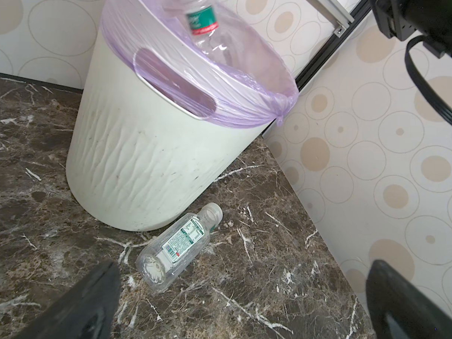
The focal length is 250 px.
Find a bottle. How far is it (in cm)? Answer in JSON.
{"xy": [171, 250], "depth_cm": 34.5}
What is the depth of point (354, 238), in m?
0.712
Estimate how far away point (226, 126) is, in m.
0.267
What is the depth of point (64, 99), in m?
0.479
